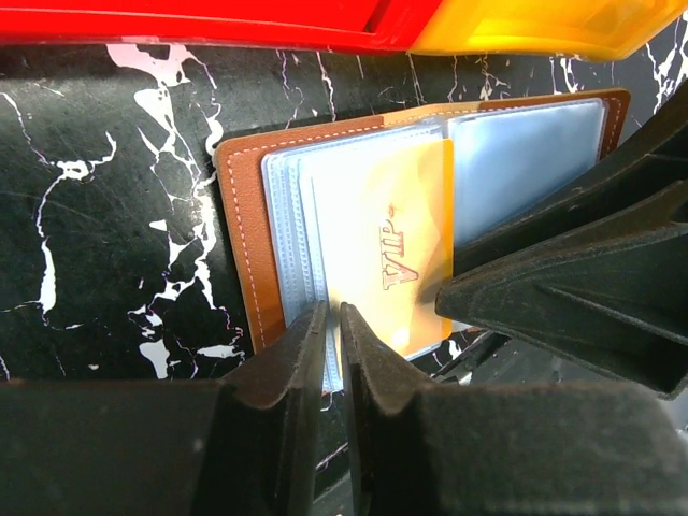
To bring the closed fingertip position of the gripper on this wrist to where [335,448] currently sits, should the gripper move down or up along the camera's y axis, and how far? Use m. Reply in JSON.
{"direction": "down", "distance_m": 0.066}

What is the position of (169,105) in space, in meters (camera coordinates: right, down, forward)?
(-0.047, -0.043, 0.117)

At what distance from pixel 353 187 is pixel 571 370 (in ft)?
0.810

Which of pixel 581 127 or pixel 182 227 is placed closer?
pixel 182 227

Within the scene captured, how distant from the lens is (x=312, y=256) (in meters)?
0.140

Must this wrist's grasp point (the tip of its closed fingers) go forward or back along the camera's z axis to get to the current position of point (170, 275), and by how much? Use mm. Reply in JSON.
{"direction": "back", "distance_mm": 20}

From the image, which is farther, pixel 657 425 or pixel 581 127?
pixel 581 127

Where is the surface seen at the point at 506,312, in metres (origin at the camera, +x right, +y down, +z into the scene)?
(0.061, 0.018, 0.149)

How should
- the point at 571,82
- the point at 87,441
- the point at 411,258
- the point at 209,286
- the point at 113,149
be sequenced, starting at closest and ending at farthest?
the point at 87,441 < the point at 113,149 < the point at 209,286 < the point at 411,258 < the point at 571,82

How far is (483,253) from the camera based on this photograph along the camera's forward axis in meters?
0.167

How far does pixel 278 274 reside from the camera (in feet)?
0.460

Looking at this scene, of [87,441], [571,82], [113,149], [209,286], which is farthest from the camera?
[571,82]

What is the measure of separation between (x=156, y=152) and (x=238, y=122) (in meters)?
0.026

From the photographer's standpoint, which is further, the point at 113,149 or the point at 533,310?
the point at 533,310

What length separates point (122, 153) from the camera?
114mm

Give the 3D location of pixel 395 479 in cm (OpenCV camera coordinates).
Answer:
(0.8, 2.9, 5.5)

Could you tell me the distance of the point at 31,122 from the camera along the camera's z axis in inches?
3.99

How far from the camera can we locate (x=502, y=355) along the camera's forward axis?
24.9cm

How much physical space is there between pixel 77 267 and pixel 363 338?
0.080 metres

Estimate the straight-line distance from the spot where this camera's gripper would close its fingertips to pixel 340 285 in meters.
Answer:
0.010

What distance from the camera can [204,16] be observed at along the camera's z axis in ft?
0.277

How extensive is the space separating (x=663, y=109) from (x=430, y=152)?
3.17 inches

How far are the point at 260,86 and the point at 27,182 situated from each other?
6.8 cm

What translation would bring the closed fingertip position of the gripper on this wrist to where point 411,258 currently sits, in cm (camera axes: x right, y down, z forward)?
(3.0, -1.9, 0.8)

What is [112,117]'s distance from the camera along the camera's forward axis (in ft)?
0.361

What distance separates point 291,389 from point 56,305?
0.081 meters

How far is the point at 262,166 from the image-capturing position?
125 millimetres
